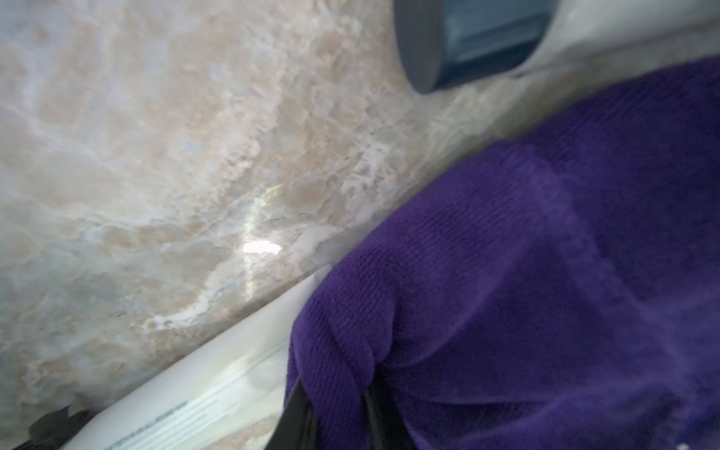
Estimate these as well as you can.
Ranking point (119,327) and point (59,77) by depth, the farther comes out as point (119,327).
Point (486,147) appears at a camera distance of 0.077 m.
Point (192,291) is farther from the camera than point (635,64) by 0.036 m.
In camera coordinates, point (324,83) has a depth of 0.072 m.
